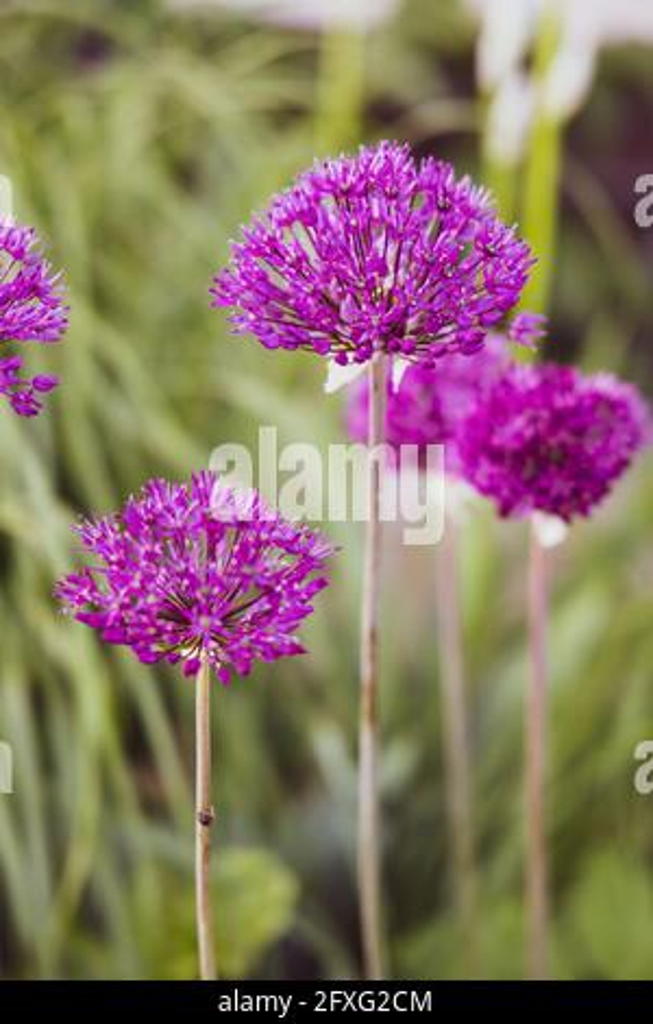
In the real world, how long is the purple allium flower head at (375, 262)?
81mm.
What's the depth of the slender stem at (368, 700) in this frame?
619mm.
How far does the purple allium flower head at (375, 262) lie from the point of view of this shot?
555mm.
